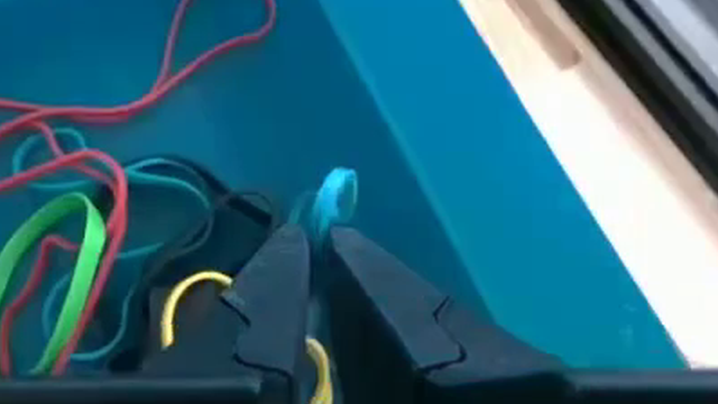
So how far away from us is point 249,242 in this picture?
203 mm.
Which is at less depth: point 607,139 or point 165,36?
Point 165,36.
Distance of point 224,119 from the lens?
223 mm.
Please report the distance between the lens and point 336,29.
245 mm.
how far away is point 240,356 from the camera in this shot
62 mm.
Estimate the distance from the camera to point 253,139.
224 mm.
